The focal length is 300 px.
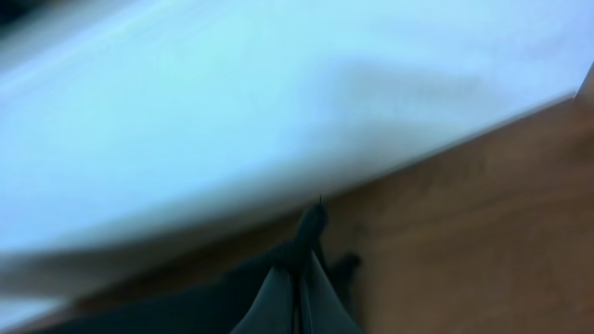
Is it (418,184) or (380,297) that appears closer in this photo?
(380,297)

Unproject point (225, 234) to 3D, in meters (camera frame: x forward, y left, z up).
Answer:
(0.495, 0.112, -0.113)

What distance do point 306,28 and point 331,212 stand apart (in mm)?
303

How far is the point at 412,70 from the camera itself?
332mm

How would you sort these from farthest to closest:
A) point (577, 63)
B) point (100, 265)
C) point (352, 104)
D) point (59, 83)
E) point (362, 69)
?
point (100, 265)
point (577, 63)
point (352, 104)
point (362, 69)
point (59, 83)

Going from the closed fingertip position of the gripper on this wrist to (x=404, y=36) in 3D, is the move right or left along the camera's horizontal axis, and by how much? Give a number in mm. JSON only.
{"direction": "right", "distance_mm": 110}

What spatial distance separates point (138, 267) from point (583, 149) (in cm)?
69.8

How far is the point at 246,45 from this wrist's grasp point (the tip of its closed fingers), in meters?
0.229

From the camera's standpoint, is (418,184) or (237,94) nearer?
(237,94)

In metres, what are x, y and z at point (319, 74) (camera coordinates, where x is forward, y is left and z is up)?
(0.309, -0.026, 0.093)

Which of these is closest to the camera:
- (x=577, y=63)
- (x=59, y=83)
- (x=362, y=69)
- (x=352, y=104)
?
(x=59, y=83)

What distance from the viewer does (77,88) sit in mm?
262

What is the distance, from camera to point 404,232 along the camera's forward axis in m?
0.433

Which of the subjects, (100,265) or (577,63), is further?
(100,265)

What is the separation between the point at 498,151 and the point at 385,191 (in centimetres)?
17.7

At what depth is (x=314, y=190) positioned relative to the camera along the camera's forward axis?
463 millimetres

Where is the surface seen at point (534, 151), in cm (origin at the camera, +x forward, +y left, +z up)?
(43.3, -34.8, 2.0)

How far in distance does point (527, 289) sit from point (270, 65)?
38.6 cm

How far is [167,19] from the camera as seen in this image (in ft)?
0.787

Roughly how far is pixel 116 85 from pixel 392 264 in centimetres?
39.0

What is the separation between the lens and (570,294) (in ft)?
1.091

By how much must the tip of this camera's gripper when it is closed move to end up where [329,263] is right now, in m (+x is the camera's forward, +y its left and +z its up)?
(0.352, -0.052, -0.110)

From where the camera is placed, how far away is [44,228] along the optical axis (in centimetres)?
38.2

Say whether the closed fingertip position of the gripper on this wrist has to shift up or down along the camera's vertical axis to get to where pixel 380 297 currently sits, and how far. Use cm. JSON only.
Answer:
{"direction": "down", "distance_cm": 14.0}

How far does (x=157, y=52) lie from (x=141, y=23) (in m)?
0.025

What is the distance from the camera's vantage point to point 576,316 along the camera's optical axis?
1.053ft

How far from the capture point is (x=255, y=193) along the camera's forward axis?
43.1 cm
